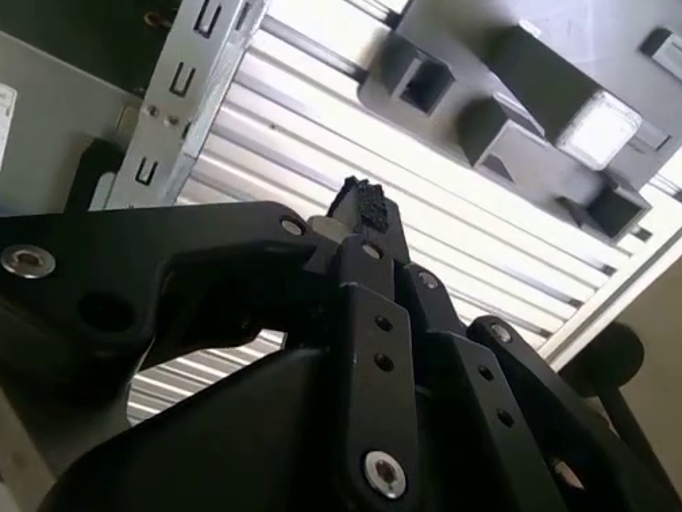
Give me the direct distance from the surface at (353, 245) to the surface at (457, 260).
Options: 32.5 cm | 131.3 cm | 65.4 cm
32.5 cm
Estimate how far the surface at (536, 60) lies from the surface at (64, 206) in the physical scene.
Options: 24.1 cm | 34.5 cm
24.1 cm
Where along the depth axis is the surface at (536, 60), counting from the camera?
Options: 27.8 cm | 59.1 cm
27.8 cm
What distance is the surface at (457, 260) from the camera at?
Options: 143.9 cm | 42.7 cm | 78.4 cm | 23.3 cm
42.7 cm
